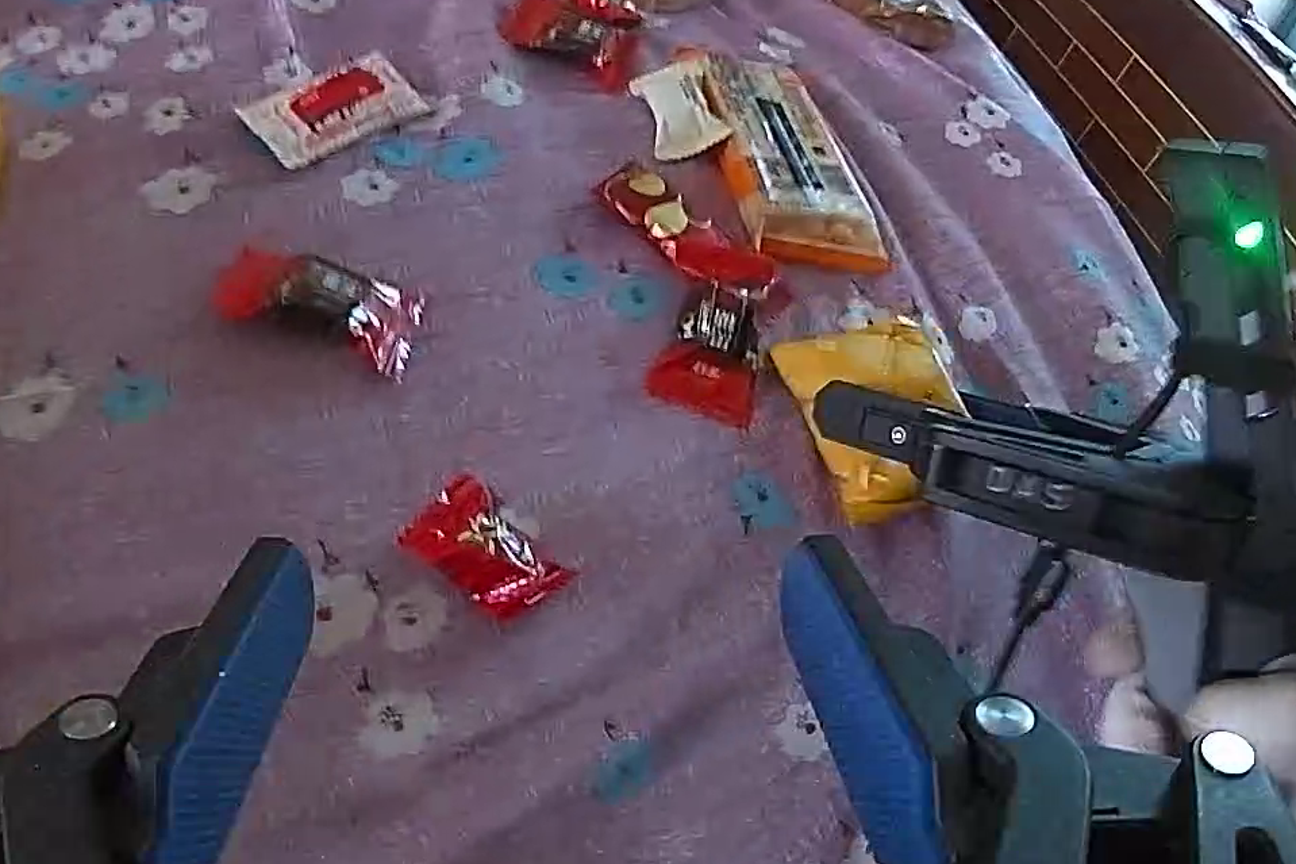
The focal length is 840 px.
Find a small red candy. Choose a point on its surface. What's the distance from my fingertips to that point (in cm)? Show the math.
Where the fingertips would meet: at (543, 549), depth ≈ 13.1 cm
Small red candy: at (462, 533), depth ≈ 20.7 cm
Ahead = object depth - fingertip depth = 20.7 - 13.1 = 7.6 cm
Right of the fingertips ≈ -2.1 cm
Down from the fingertips ≈ 1.6 cm
Straight-line distance = √(ahead² + right² + down²) = √(7.6² + (-2.1)² + 1.6²) = 8.0 cm
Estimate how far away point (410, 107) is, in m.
0.319
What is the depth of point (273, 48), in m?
0.326
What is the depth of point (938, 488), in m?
0.183
